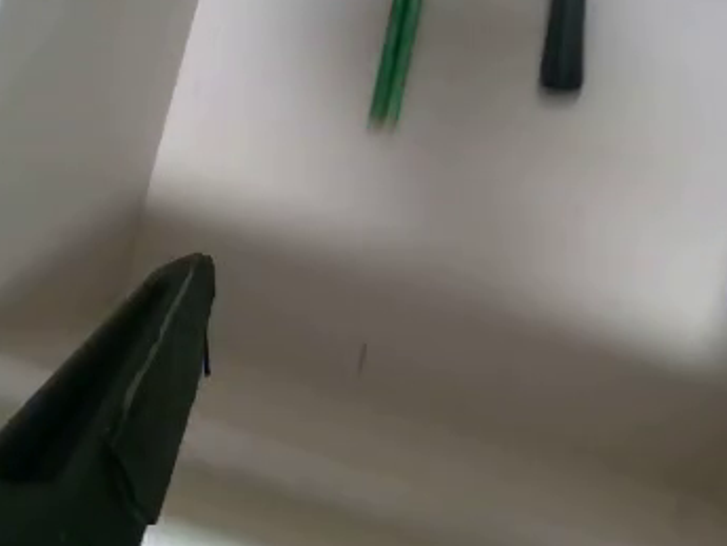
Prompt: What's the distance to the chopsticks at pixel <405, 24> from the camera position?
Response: 36.3 cm

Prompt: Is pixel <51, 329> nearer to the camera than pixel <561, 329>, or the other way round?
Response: Pixel <51, 329>

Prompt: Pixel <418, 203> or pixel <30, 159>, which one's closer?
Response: Pixel <30, 159>

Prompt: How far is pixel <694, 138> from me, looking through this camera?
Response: 35.7 cm

